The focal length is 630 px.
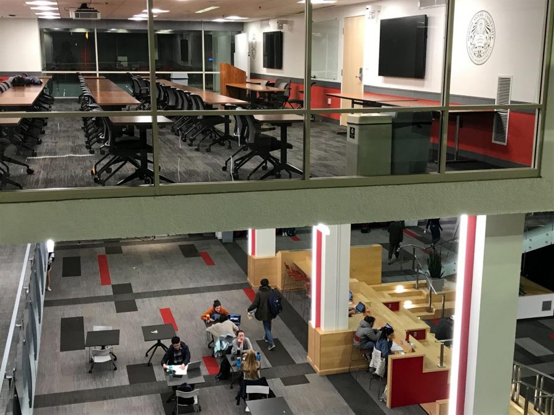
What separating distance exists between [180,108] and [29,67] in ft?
8.10

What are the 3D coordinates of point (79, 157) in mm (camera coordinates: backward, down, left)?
(-5797, -465, 1818)

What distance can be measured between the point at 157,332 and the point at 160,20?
709 cm

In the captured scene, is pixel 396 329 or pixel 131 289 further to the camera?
pixel 131 289

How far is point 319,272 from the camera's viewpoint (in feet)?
37.4

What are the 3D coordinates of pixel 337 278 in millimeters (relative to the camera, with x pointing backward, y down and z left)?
(-11352, 1288, -1094)

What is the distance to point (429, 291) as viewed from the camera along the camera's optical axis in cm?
1477

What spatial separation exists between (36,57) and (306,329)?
798cm

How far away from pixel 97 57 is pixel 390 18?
355 cm

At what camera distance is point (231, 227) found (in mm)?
5879

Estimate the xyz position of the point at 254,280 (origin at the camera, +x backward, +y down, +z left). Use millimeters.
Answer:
(-15273, 1763, 545)

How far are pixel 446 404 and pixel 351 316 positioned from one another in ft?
9.57

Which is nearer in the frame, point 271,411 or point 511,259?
point 511,259

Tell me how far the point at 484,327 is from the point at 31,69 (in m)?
6.54

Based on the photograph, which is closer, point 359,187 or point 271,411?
point 359,187

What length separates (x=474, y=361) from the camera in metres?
7.29

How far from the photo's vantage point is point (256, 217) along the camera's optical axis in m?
5.96

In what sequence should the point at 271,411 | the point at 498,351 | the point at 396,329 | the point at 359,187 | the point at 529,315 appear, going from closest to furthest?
the point at 359,187
the point at 498,351
the point at 271,411
the point at 396,329
the point at 529,315

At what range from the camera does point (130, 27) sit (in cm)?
661

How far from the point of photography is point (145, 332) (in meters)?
11.5

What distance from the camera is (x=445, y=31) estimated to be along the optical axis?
6.14m

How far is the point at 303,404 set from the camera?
410 inches

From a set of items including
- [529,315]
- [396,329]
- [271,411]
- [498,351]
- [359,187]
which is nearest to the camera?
[359,187]
